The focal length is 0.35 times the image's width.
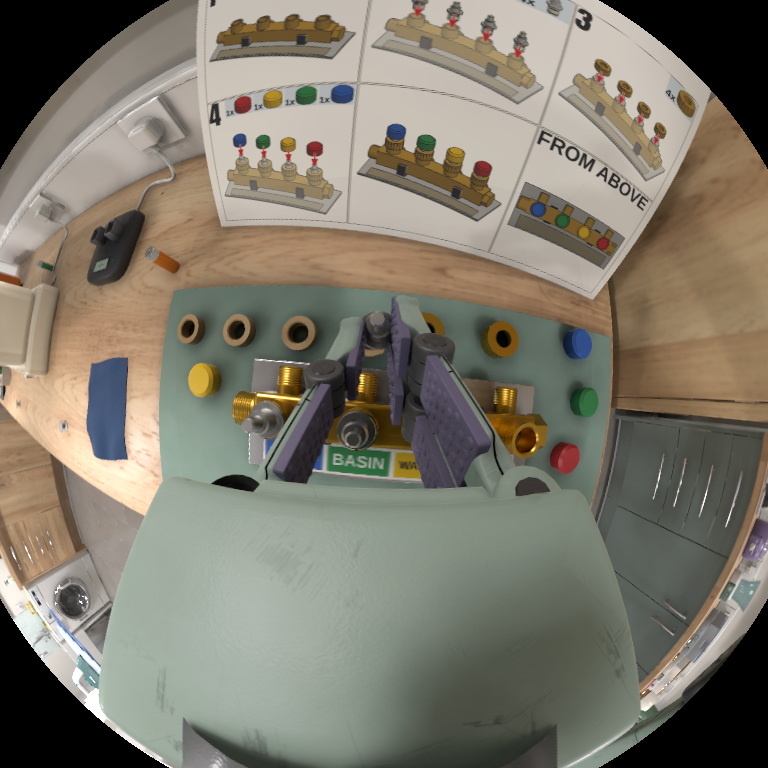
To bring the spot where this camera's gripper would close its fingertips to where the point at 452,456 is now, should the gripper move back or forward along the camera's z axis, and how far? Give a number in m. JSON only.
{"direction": "back", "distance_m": 0.064}

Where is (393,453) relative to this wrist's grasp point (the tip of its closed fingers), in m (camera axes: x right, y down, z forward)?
(0.011, 0.074, 0.081)

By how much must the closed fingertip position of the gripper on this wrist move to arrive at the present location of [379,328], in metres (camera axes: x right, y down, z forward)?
(0.001, -0.009, -0.003)

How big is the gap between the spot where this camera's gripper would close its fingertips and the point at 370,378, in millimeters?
54

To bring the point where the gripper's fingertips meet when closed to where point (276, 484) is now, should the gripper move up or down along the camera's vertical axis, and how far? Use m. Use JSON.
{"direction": "down", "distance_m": 0.036}

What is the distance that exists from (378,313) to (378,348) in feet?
0.092

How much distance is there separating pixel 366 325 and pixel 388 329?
0.012m

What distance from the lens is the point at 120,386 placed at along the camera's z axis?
20.9 cm

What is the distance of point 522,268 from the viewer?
222mm

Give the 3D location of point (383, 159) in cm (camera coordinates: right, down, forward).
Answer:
(0.0, -17.6, 15.6)

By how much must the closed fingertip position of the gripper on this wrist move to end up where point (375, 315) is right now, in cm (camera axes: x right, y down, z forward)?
(-0.1, -1.5, -0.7)

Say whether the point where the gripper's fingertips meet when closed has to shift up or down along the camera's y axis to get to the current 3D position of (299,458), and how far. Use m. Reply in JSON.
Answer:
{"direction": "down", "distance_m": 0.038}

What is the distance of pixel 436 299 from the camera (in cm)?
21.7

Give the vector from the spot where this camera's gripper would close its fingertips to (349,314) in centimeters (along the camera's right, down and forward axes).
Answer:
(-2.5, -4.0, 8.5)

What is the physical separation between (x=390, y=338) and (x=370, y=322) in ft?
0.085

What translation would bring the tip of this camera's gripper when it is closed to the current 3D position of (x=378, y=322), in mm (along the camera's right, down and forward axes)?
(1, -12, -7)

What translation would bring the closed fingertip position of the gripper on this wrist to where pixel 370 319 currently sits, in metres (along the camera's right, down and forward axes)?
(-0.003, -0.013, -0.006)

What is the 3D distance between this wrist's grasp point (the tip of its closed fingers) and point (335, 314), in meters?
0.101

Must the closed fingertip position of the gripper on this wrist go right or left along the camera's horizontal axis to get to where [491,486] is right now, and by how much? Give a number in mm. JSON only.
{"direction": "right", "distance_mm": 26}

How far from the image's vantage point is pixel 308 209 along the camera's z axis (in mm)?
200
